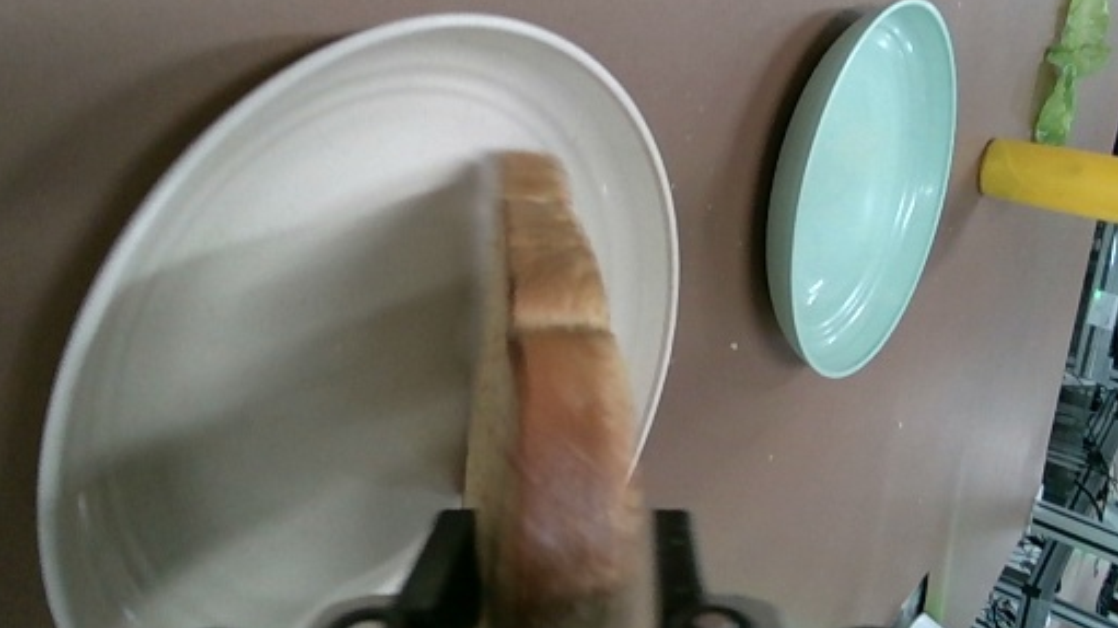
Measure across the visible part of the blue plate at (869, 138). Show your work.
Physical size ≈ 19.4 cm
Edge pixels: (814, 367), (906, 0)
Apparent size = √((906 - 814)² + (367 - 0)²) = 378 px
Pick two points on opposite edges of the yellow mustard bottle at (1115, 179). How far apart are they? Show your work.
Physical size ≈ 4.9 cm
Edge pixels: (1113, 222), (1117, 156)
Apparent size = √((1117 - 1113)² + (222 - 156)²) = 66 px
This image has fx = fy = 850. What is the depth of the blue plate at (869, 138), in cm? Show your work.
Depth = focal length × physical size / apparent size = 850 × 19.4 / 378 = 43.6 cm
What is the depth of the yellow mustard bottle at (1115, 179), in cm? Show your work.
Depth = focal length × physical size / apparent size = 850 × 4.9 / 66 = 63.1 cm
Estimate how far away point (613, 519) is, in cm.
13.6
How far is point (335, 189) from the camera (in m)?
0.21
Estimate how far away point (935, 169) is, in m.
0.53
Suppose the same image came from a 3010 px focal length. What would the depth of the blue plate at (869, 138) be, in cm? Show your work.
Depth = focal length × physical size / apparent size = 3010 × 19.4 / 378 = 154.5 cm
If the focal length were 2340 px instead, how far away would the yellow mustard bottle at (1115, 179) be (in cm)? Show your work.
Depth = focal length × physical size / apparent size = 2340 × 4.9 / 66 = 173.7 cm
